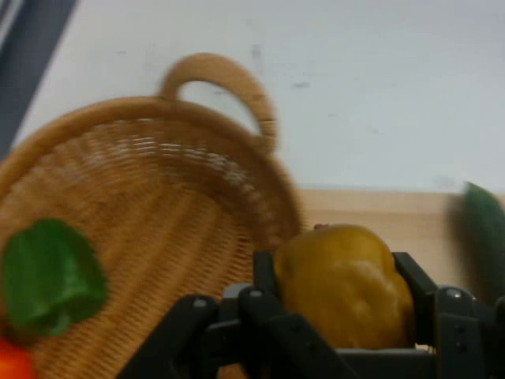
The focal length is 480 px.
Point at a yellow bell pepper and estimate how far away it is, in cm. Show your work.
Pixel: (343, 285)
Edges: (279, 293), (406, 283)
Apparent size = √((406 − 279)² + (293 − 283)²) = 127 px
Real size ≈ 4.0 cm
Depth = focal length × real size / apparent size = 480 × 4.0 / 127 = 15.1 cm
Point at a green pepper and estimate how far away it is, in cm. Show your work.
Pixel: (50, 276)
Edges: (23, 229), (70, 325)
Apparent size = √((70 − 23)² + (325 − 229)²) = 107 px
Real size ≈ 8.2 cm
Depth = focal length × real size / apparent size = 480 × 8.2 / 107 = 36.8 cm
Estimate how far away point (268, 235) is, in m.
0.41
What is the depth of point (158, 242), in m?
0.42
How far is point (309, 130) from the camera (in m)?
0.48
